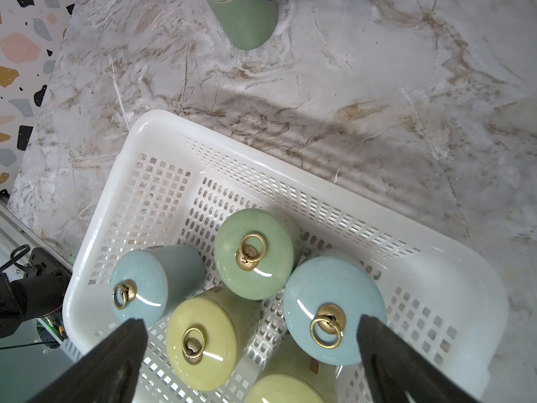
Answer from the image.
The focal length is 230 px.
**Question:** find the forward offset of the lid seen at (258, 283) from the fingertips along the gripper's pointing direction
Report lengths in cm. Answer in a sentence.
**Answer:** Along where the gripper points, the separation between its tips and the lid seen at (258, 283) is 8.9cm.

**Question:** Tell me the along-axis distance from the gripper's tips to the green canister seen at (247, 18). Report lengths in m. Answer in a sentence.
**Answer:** Ignoring sideways offset, the green canister seen at (247, 18) is ahead of the fingertips along the gripper's axis by 0.282m.

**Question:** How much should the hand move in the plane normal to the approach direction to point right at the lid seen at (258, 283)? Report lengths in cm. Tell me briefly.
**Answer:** Shift 0.4cm right and 6.5cm down.

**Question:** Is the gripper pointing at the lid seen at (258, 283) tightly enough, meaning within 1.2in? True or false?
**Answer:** false

